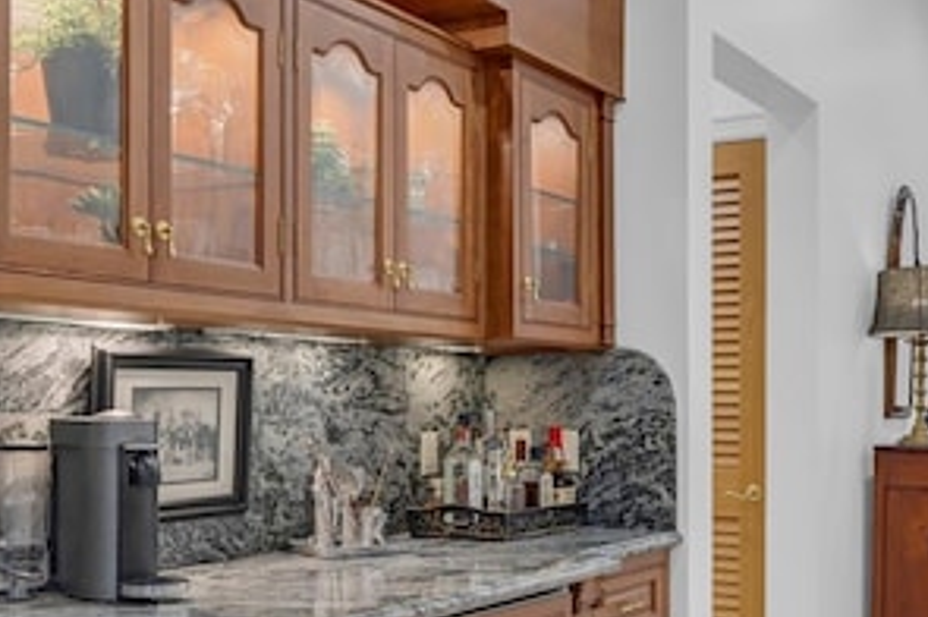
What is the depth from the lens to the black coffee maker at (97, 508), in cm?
218.9
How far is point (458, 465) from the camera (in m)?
3.326
